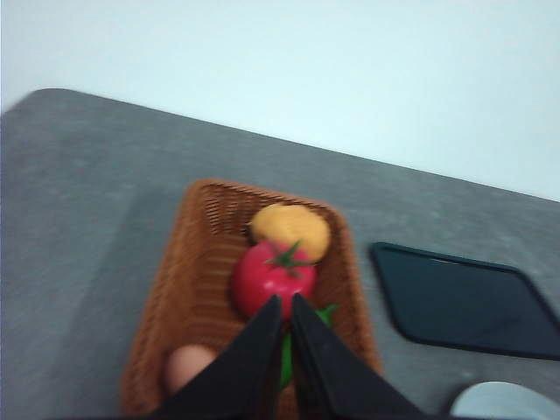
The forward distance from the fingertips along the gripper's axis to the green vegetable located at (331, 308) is 23.3 cm.
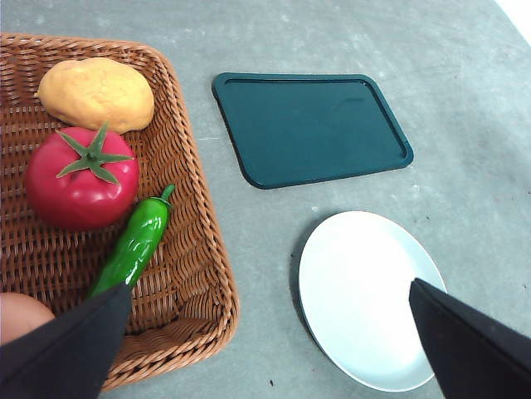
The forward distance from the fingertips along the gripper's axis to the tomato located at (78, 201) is 15.0 cm.
